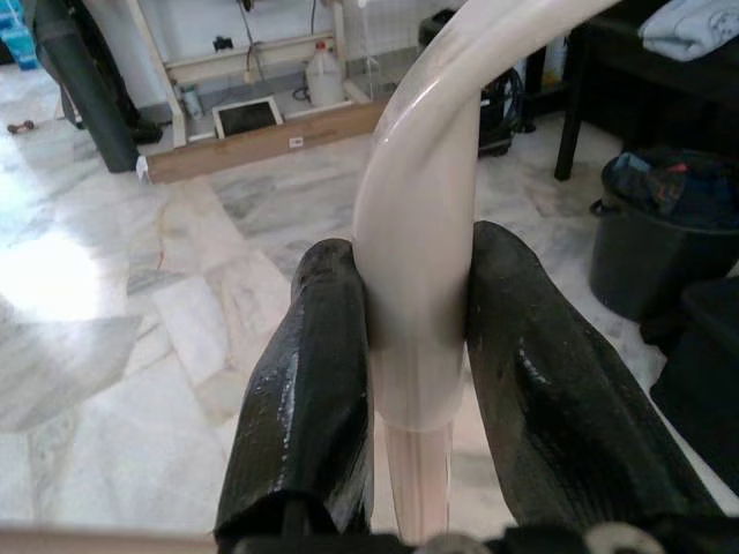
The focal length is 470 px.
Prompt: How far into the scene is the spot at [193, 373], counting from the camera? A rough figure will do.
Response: Around 98 cm.

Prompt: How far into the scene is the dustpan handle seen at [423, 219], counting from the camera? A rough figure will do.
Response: Around 7 cm.

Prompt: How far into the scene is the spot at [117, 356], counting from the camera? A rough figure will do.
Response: Around 104 cm.

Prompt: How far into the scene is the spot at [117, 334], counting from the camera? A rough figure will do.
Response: Around 109 cm.

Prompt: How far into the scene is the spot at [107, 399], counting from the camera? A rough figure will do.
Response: Around 95 cm.

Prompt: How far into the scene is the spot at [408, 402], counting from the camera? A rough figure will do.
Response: Around 10 cm.

